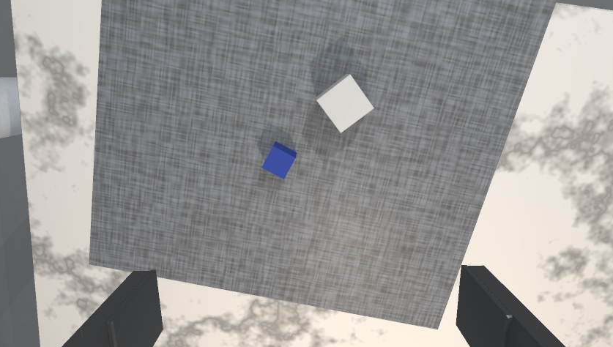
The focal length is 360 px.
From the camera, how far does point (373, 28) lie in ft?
1.206

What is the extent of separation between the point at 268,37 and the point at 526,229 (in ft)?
1.206

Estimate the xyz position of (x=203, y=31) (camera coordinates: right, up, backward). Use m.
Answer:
(-0.106, 0.146, -0.371)

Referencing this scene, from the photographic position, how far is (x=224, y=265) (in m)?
0.443

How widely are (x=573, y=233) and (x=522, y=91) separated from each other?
18.5cm

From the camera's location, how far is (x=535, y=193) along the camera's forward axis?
41.3 cm

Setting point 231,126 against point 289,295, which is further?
point 289,295

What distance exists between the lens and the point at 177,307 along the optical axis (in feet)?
1.512

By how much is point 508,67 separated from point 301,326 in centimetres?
38.8

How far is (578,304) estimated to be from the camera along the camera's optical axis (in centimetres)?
45.1

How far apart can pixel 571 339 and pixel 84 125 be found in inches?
25.57

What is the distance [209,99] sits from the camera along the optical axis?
0.389 metres

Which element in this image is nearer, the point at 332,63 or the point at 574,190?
the point at 332,63

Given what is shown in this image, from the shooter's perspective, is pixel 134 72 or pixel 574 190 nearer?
pixel 134 72

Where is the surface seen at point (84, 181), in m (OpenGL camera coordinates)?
(-0.257, -0.010, -0.417)

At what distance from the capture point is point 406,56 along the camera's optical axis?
374mm

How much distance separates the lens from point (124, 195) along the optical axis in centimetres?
42.0

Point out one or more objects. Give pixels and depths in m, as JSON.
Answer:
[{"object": "block", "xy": [279, 160], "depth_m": 0.379}]
